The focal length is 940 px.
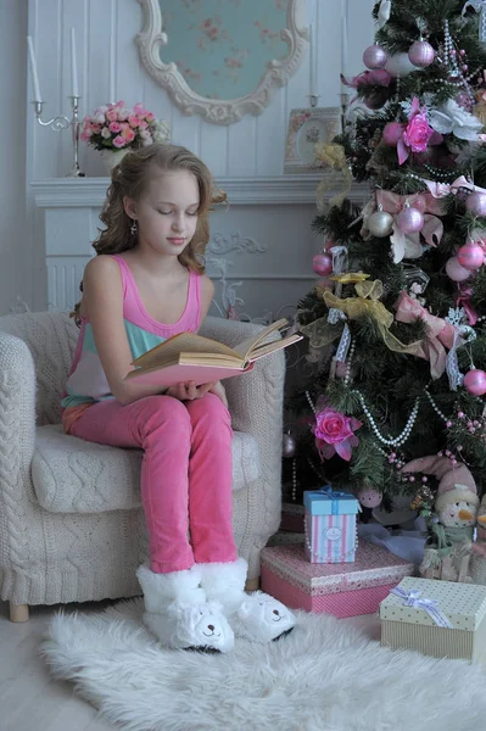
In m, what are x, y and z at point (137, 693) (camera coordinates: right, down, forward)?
(-0.19, 0.58, 1.65)

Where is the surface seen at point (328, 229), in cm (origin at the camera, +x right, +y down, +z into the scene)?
(23, -36, 251)

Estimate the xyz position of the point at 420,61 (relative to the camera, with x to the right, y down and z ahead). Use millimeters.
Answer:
(423, -722, 2232)

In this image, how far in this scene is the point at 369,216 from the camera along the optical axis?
230 cm

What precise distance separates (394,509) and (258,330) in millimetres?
810

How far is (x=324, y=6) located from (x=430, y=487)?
5.31 ft

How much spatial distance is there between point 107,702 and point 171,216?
43.0 inches

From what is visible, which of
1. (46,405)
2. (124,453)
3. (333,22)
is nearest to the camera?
(124,453)

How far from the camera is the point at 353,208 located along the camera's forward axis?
252 cm

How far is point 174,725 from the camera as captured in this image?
5.13ft

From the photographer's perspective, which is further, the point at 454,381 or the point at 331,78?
the point at 331,78

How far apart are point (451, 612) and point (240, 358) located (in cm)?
64

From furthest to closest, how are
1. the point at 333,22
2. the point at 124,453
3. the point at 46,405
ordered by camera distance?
the point at 333,22 > the point at 46,405 > the point at 124,453

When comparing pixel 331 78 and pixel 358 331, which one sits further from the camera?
pixel 331 78

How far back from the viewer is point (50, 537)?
2.05 meters

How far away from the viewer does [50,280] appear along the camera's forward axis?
3.15 m

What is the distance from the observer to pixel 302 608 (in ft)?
6.96

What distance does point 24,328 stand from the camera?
8.11 feet

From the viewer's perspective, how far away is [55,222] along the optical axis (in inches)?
123

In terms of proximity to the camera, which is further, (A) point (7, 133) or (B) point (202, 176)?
(A) point (7, 133)

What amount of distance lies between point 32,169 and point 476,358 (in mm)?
1792

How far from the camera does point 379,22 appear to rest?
234 centimetres

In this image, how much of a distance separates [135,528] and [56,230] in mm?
1329
